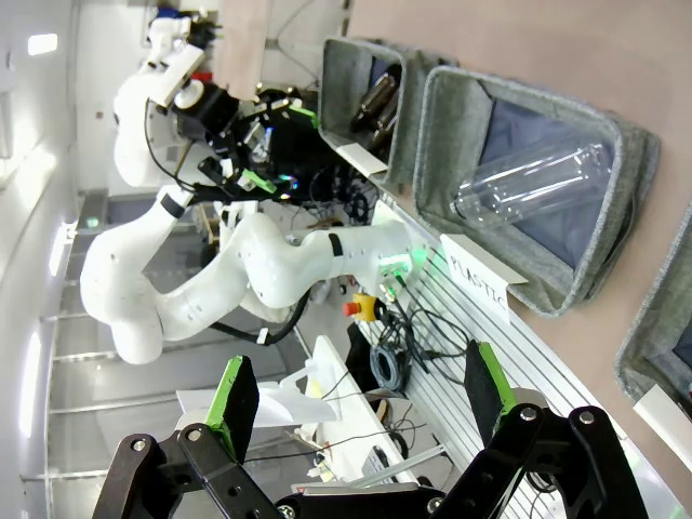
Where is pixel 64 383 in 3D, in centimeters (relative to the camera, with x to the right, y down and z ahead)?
(-248.6, 101.2, 266.5)

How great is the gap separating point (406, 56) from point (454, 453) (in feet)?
2.770

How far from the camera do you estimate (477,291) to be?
0.526 m

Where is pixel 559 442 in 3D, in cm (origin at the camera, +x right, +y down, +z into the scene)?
(5.6, 4.7, 8.7)

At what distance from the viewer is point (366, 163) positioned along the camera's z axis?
2.296 feet

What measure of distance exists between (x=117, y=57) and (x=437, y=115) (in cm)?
528.1

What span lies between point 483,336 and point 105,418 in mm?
3130

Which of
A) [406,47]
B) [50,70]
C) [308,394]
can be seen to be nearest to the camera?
[406,47]

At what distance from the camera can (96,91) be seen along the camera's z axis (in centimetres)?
411.5

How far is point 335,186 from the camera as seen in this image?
2.801 meters

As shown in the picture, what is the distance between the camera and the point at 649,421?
273mm

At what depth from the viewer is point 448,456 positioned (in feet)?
2.793

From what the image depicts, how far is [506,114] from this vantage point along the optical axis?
19.27 inches

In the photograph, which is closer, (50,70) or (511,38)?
(511,38)

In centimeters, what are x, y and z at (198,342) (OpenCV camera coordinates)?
(-156.7, 77.6, 379.0)

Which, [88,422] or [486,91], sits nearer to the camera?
[486,91]

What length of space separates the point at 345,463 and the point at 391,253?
0.640 metres

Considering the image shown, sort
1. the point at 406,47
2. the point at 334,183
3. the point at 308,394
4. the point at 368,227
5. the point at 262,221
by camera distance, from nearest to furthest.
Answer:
the point at 406,47 < the point at 262,221 < the point at 368,227 < the point at 308,394 < the point at 334,183

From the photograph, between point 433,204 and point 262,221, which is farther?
point 262,221

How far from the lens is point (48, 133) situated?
3.584 meters

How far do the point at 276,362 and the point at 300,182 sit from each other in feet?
6.585

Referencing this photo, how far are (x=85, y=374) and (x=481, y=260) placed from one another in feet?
11.818

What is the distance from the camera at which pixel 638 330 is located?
30.1 cm
